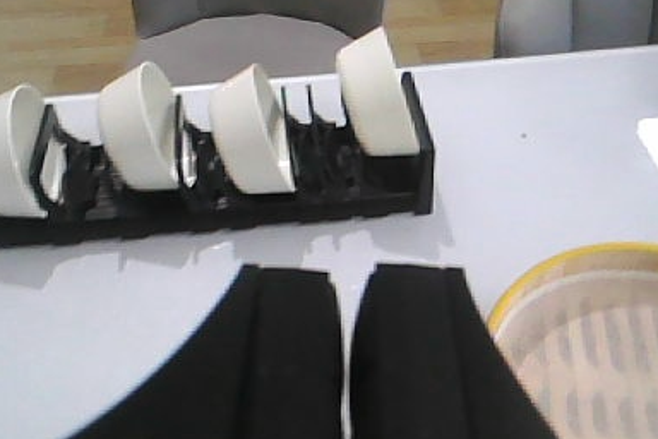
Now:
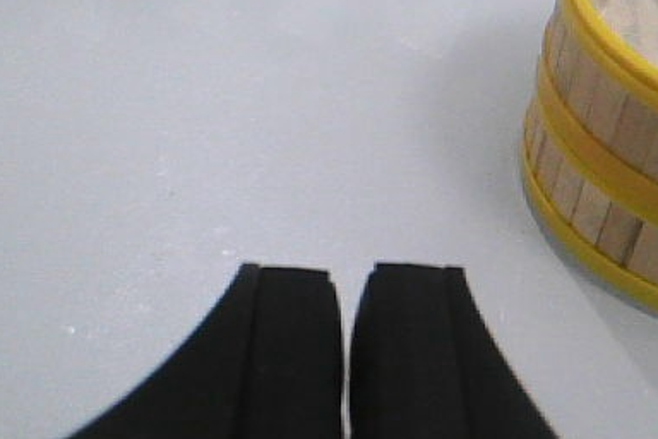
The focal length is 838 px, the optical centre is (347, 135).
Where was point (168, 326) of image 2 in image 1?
out of view
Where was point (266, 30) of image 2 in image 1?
hidden
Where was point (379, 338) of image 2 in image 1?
on the gripper
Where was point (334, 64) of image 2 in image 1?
hidden
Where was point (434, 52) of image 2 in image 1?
hidden
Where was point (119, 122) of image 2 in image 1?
out of view
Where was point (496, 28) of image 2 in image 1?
hidden
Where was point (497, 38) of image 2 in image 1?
hidden
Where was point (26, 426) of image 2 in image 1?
out of view
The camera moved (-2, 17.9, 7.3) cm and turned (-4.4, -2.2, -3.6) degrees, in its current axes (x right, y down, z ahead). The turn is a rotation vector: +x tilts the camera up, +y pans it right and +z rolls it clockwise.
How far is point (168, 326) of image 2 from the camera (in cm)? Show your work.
In image 1: out of view, so can't triangulate
Estimated depth ≈ 40.6 cm
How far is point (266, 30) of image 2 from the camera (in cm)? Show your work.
In image 1: hidden, so can't triangulate
Estimated depth ≈ 59.0 cm
